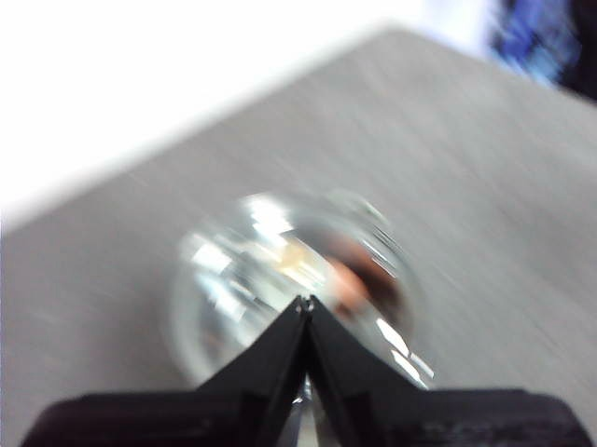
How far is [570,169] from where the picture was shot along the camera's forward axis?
70.3 cm

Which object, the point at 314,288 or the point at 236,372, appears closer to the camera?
the point at 236,372

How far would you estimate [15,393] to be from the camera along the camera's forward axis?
1.596 feet

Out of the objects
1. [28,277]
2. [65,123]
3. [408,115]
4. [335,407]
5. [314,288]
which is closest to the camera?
[335,407]

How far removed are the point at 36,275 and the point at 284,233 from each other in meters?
0.38

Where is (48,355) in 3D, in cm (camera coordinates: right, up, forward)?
(-31.2, -16.0, 51.6)

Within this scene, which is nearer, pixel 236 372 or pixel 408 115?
pixel 236 372

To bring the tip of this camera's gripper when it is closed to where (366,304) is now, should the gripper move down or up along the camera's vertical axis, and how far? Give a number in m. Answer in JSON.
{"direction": "down", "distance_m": 0.069}

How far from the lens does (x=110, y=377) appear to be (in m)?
0.49

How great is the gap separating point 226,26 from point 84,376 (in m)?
0.61

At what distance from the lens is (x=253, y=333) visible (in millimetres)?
490

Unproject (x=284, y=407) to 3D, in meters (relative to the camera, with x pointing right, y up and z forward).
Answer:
(-0.005, -0.039, 0.090)

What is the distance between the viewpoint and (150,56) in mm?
697

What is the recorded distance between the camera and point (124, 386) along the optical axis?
48.8 centimetres

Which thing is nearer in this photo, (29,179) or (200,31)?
(29,179)

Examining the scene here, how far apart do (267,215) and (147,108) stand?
1.336 feet

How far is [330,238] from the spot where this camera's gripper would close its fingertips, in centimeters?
35.1

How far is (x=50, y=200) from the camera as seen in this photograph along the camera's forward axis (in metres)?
0.69

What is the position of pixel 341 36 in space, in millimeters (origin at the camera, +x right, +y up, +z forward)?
(86, 443, 1002)

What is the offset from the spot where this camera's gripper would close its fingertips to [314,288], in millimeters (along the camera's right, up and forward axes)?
(8, -29, 234)

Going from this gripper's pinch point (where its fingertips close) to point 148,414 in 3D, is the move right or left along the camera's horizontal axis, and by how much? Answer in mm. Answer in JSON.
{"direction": "left", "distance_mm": 19}

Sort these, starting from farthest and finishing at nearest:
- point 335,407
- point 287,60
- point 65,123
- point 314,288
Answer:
1. point 287,60
2. point 65,123
3. point 314,288
4. point 335,407

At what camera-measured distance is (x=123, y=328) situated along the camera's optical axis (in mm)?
538

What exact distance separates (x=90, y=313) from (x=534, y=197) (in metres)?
0.67

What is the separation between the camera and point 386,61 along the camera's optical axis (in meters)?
0.93

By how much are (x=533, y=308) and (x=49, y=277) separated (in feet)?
2.13

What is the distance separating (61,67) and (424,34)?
2.534ft
